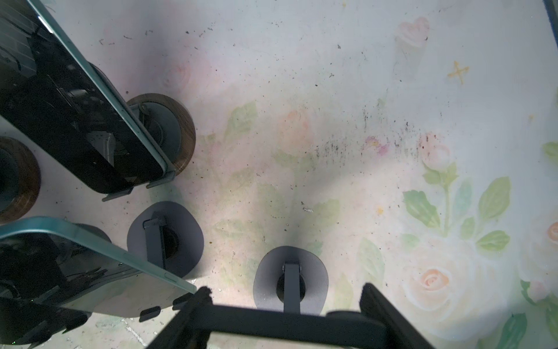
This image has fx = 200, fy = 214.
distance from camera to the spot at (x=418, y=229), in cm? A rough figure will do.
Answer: Along the camera's viewing axis, the spot at (x=418, y=229) is 22 centimetres out.
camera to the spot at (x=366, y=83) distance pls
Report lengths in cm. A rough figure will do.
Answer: The camera is separated from the spot at (x=366, y=83) by 23 centimetres.
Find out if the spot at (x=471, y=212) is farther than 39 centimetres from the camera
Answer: nope
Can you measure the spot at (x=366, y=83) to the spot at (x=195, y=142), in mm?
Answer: The direct distance between the spot at (x=366, y=83) and the spot at (x=195, y=142) works out to 207 millimetres.
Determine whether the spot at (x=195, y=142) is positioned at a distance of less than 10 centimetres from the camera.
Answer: nope
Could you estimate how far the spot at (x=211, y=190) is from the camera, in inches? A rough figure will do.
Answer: The estimated depth of the spot at (x=211, y=190) from the camera is 9 inches.
